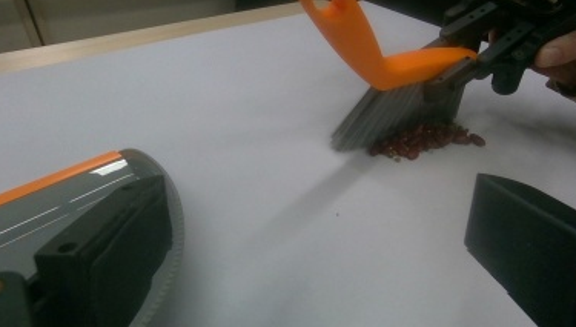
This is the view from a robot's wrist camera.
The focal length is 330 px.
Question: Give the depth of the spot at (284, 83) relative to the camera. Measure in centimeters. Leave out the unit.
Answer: 35.0

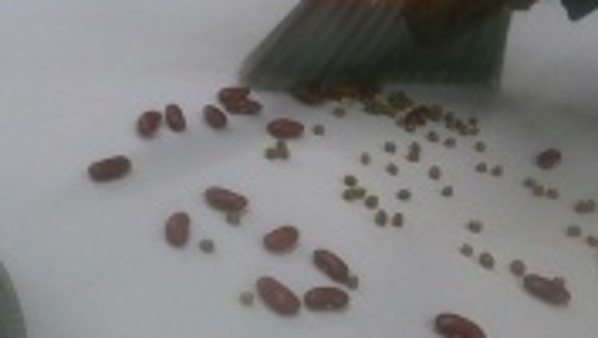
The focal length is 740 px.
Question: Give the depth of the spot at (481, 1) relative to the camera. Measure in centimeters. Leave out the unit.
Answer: 32.9

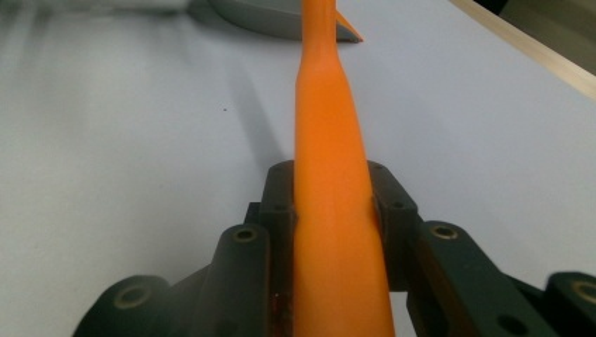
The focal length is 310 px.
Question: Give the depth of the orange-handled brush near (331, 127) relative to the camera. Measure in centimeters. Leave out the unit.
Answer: 8.9

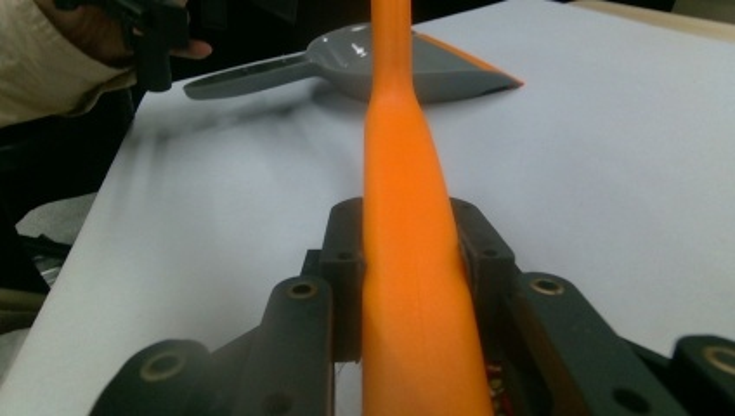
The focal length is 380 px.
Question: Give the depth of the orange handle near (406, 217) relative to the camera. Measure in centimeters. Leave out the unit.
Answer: 8.9

